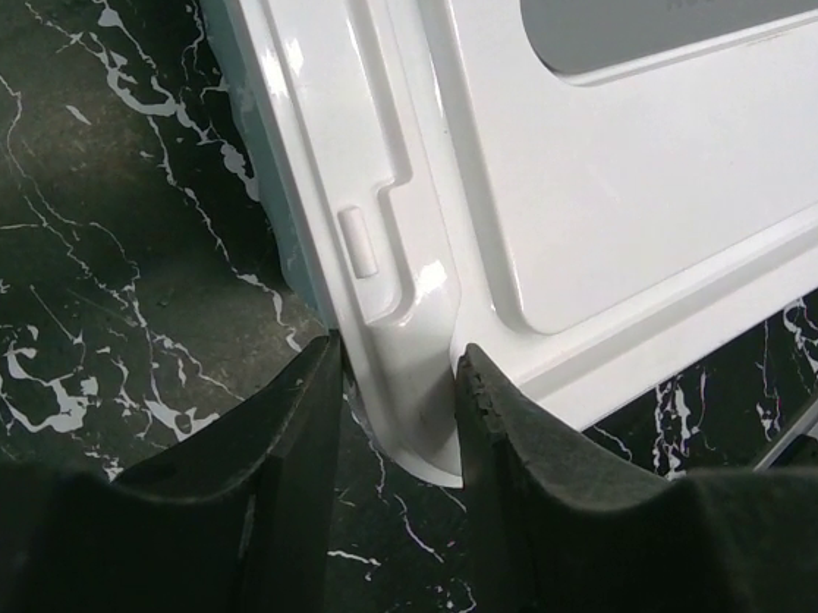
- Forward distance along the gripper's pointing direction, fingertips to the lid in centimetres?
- 5.4 cm
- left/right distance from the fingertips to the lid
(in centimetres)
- right: 5.6 cm
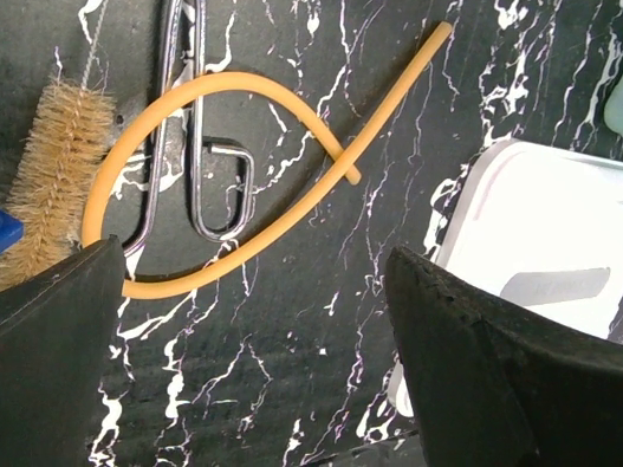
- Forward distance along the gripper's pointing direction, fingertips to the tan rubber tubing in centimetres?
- 7.8 cm
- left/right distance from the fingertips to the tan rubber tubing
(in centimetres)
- left: 1.5 cm
